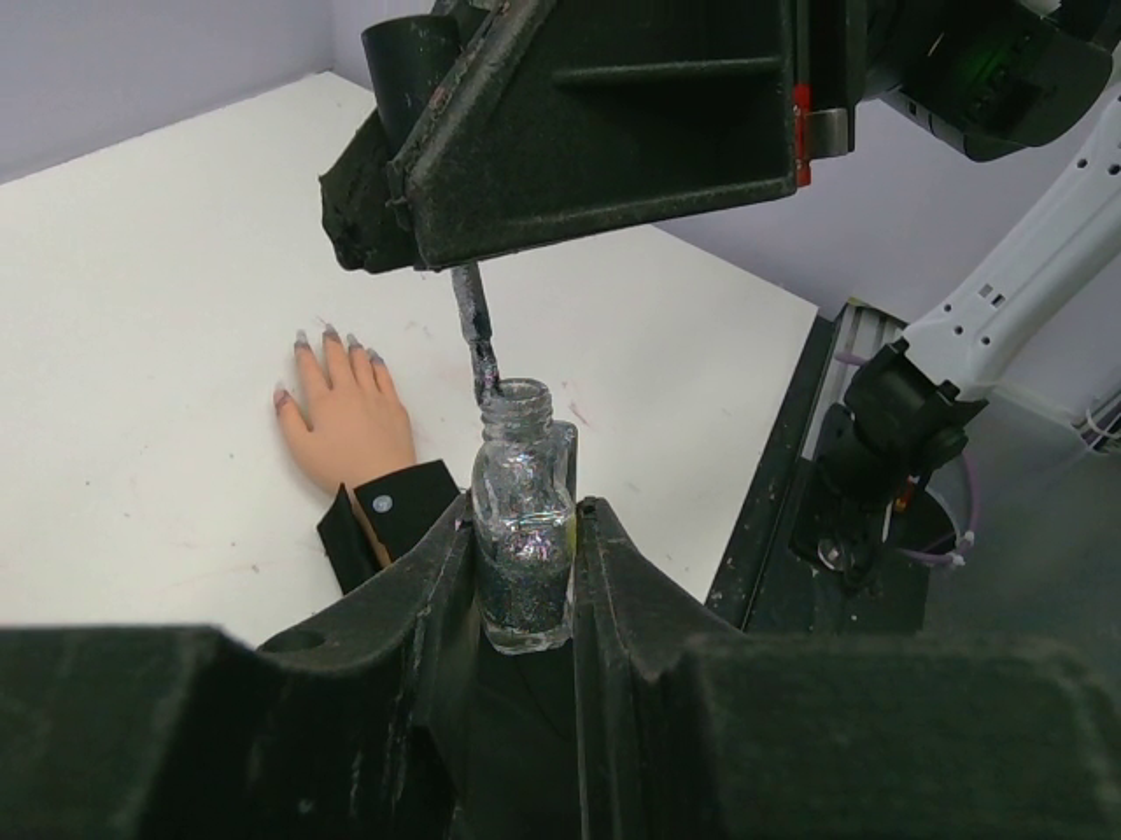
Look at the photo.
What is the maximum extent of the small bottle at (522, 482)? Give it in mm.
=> 51
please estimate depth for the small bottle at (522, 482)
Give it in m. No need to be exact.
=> 0.13
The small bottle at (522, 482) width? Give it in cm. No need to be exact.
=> 2
